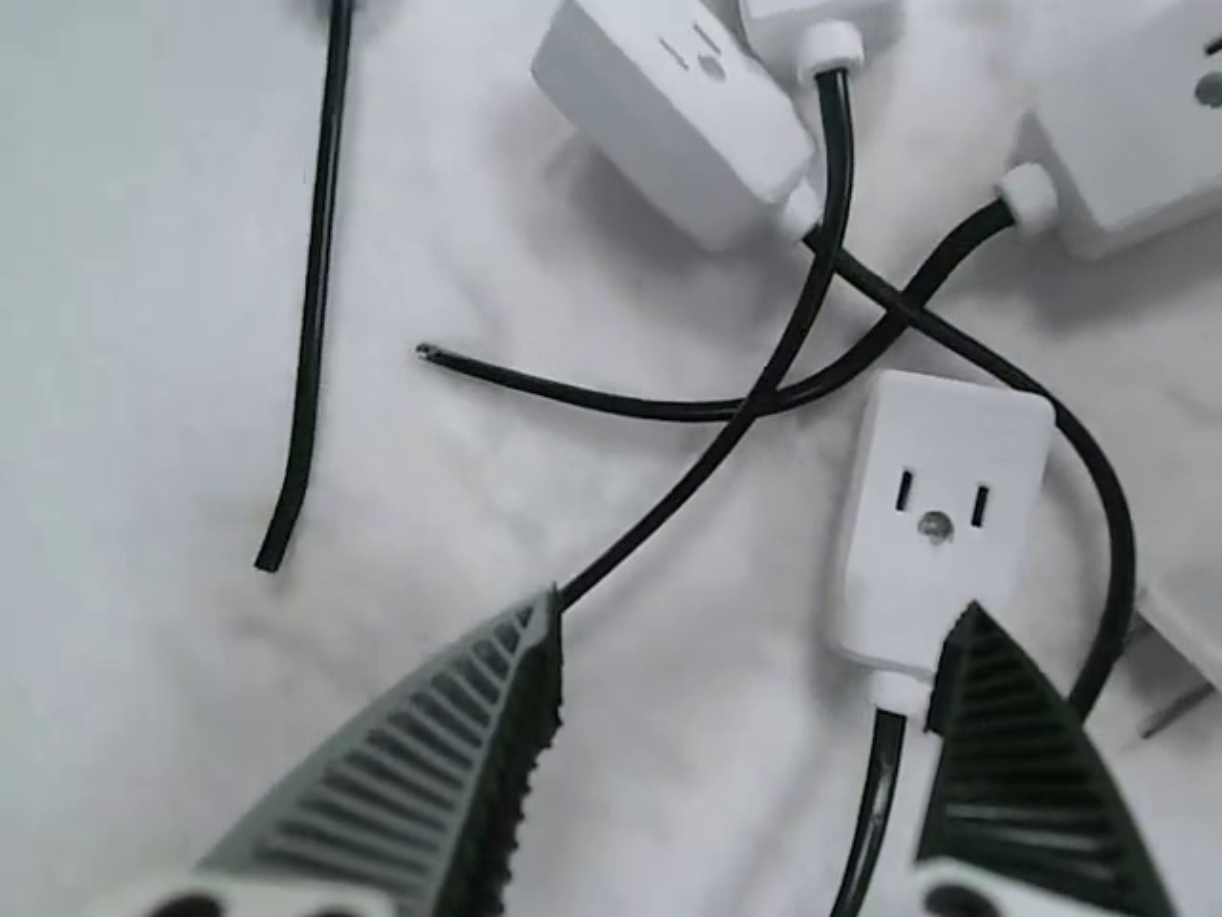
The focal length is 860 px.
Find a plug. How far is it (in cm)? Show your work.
Location: (652, 77)
Edge pixels: (626, 177), (747, 56)
Size in pixels = √((747 - 626)² + (177 - 56)²) = 171 px
Physical size ≈ 2.9 cm
Distance from the camera = focal length × physical size / size in pixels = 860 × 2.9 / 171 = 14.6 cm
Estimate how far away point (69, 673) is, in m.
0.214
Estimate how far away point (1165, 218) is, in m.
0.140
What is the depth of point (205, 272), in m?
0.207
